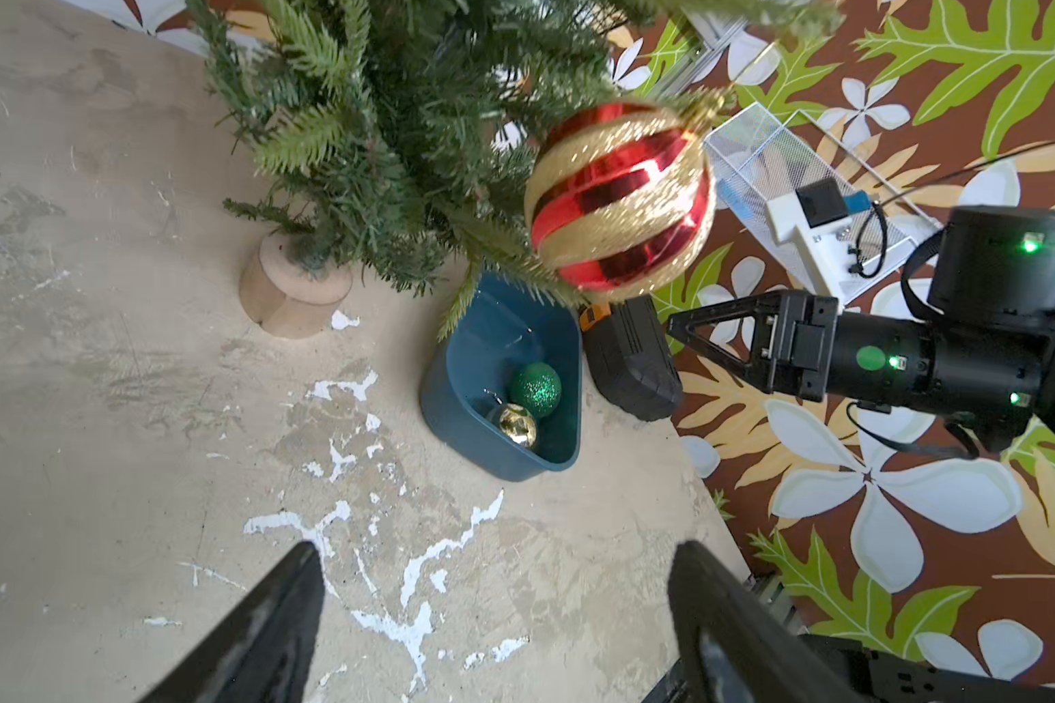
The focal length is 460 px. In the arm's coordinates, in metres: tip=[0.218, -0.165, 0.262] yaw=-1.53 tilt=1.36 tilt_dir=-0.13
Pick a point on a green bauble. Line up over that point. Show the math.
Green bauble: at (535, 387)
Where the gripper would land: below the image
Error right in the image ≈ 0.211 m
Error up in the image ≈ 0.276 m
Image right, in the arm's axes = (cos(yaw), sin(yaw)) = (cos(-1.53), sin(-1.53)) = (0.041, -0.999)
Image up, in the arm's axes = (-sin(yaw), cos(yaw)) = (0.999, 0.041)
Move = error right × image right + error up × image up = 0.211 × (0.041, -0.999) + 0.276 × (0.999, 0.041) = (0.284, -0.199) m
New position = tip + move = (0.218, -0.165) + (0.284, -0.199) = (0.502, -0.364) m
Length of the move = √(0.284² + (-0.199)²) = 0.347 m
Lined up before the move (within 0.02 m)? 0.347 ≥ 0.02, so no
